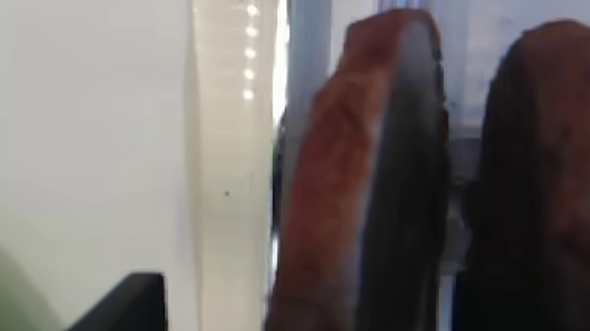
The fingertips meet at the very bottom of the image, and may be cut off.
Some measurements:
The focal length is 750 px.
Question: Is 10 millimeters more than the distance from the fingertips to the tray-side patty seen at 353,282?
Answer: No

